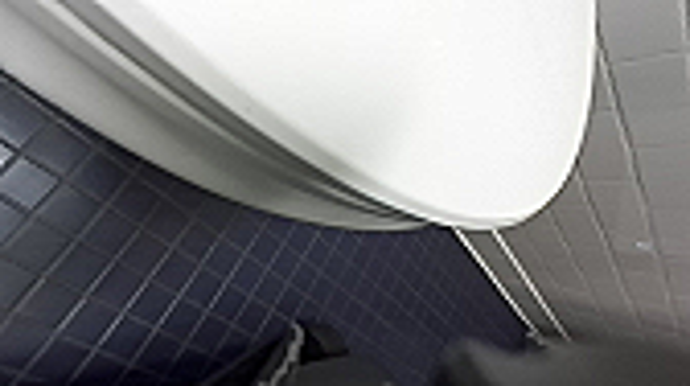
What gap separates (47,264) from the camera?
0.45 metres

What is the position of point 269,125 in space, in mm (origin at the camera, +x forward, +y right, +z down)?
(108, -21, -23)

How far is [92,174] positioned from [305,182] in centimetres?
46.4

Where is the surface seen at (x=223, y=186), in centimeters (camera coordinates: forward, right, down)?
(17.4, -5.5, -0.8)

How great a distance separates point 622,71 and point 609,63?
19mm

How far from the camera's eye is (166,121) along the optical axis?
0.13 m

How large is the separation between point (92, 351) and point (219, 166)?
0.48 m

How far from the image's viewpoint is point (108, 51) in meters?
0.10

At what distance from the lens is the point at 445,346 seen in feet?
3.48

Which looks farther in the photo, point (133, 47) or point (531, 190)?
point (531, 190)

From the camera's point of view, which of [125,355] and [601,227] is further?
[601,227]

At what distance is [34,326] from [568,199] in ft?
2.93

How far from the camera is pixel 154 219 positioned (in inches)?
21.07

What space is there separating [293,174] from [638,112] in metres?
0.58

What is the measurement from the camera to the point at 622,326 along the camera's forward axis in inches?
42.62

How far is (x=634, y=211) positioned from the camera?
2.186ft

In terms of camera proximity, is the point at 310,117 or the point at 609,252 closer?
the point at 310,117

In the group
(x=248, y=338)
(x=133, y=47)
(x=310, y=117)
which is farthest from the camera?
(x=248, y=338)

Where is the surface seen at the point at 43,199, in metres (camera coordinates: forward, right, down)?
(0.452, -0.367, -0.005)

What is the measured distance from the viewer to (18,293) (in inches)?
17.18

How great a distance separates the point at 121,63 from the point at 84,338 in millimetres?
520

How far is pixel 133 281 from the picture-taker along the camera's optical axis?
0.52 meters

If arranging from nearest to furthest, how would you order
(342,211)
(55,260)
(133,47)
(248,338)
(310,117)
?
(133,47), (310,117), (342,211), (55,260), (248,338)
